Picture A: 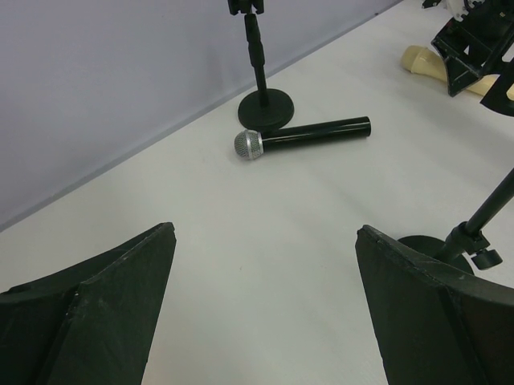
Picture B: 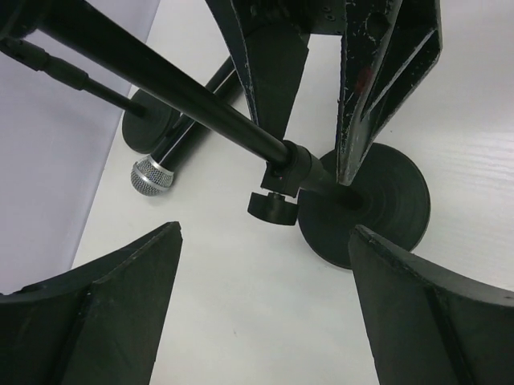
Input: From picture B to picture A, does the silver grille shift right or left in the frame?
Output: right
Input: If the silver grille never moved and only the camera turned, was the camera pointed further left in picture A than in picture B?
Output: yes
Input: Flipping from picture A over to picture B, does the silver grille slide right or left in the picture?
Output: left
